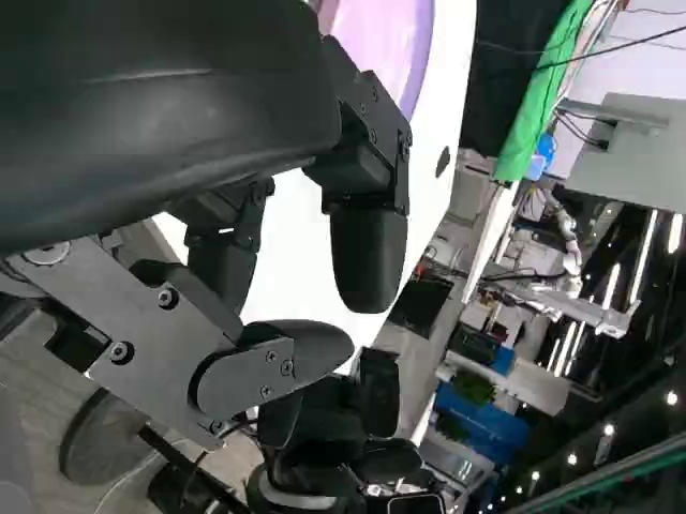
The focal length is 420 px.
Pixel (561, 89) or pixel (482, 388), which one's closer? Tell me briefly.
Going with pixel (561, 89).
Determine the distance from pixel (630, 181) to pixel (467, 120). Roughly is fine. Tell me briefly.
Around 0.74 metres, point to point.
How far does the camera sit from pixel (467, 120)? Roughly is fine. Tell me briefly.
The depth is 1.00 metres.
